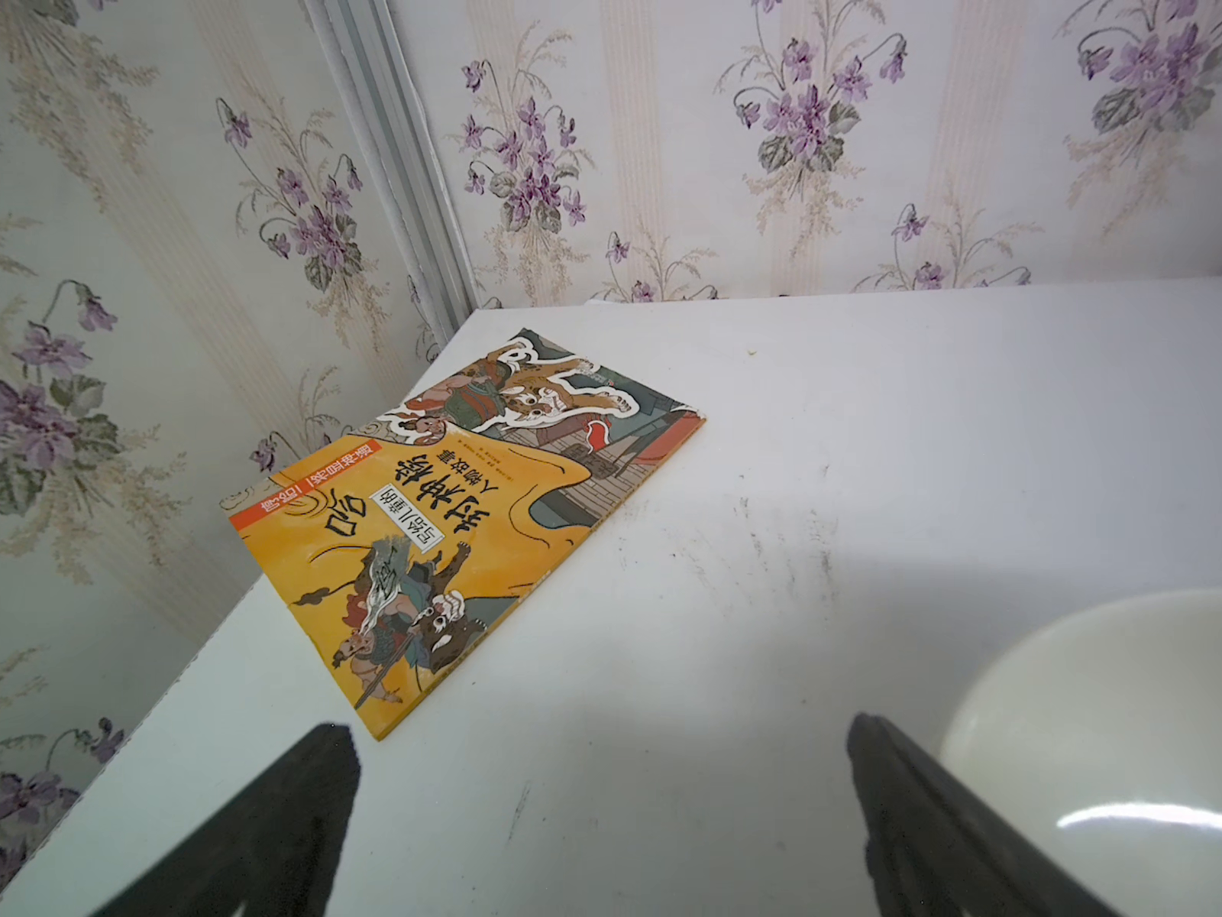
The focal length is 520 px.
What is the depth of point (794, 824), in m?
0.165
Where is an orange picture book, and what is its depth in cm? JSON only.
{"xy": [410, 529], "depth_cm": 27.5}
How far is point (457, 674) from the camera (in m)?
0.223
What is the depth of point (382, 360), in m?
0.455
